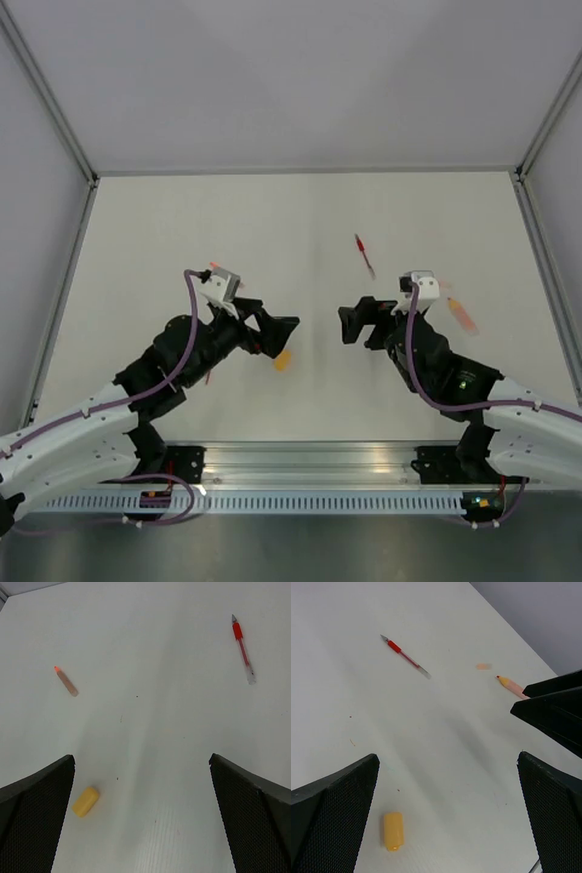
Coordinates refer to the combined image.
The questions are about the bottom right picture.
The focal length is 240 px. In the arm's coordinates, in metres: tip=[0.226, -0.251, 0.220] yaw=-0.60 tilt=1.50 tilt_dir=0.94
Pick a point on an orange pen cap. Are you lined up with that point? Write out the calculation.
Orange pen cap: at (392, 830)
Where the gripper would land, going straight down: (392, 827)
Offset right in the picture ≈ 0.001 m
Offset up in the picture ≈ -0.004 m
Picture right, in the arm's axes = (cos(yaw), sin(yaw)) = (cos(-0.60), sin(-0.60)) = (0.825, -0.565)
Picture up, in the arm's axes = (-sin(yaw), cos(yaw)) = (0.565, 0.825)
Move = offset right × picture right + offset up × picture up = 0.001 × (0.825, -0.565) + (-0.004) × (0.565, 0.825) = (-0.001, -0.004) m
New position = tip + move = (0.226, -0.251) + (-0.001, -0.004) = (0.225, -0.255) m
Length of the move = √((-0.001)² + (-0.004)²) = 0.004 m
Lined up (within 0.02 m)? 0.004 < 0.02, so yes
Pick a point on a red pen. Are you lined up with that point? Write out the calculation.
Red pen: at (406, 654)
Where the gripper would land, going straight down: (392, 827)
Offset right in the picture ≈ -0.017 m (measured in the arm's xy plane; from this camera angle, the point appears right of the landing spot)
Offset up in the picture ≈ 0.329 m
Picture right, in the arm's axes = (cos(yaw), sin(yaw)) = (cos(-0.60), sin(-0.60)) = (0.825, -0.565)
Picture up, in the arm's axes = (-sin(yaw), cos(yaw)) = (0.565, 0.825)
Move = offset right × picture right + offset up × picture up = -0.017 × (0.825, -0.565) + 0.329 × (0.565, 0.825) = (0.172, 0.281) m
New position = tip + move = (0.226, -0.251) + (0.172, 0.281) = (0.398, 0.030) m
Length of the move = √(0.172² + 0.281²) = 0.329 m
Lined up (within 0.02 m)? 0.329 ≥ 0.02, so no
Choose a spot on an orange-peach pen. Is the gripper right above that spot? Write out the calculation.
Orange-peach pen: at (511, 685)
Where the gripper would land, going straight down: (392, 827)
Offset right in the picture ≈ 0.230 m
Offset up in the picture ≈ 0.328 m
Picture right, in the arm's axes = (cos(yaw), sin(yaw)) = (cos(-0.60), sin(-0.60)) = (0.825, -0.565)
Picture up, in the arm's axes = (-sin(yaw), cos(yaw)) = (0.565, 0.825)
Move = offset right × picture right + offset up × picture up = 0.230 × (0.825, -0.565) + 0.328 × (0.565, 0.825) = (0.375, 0.141) m
New position = tip + move = (0.226, -0.251) + (0.375, 0.141) = (0.601, -0.110) m
Length of the move = √(0.375² + 0.141²) = 0.401 m
Lined up (within 0.02 m)? 0.401 ≥ 0.02, so no
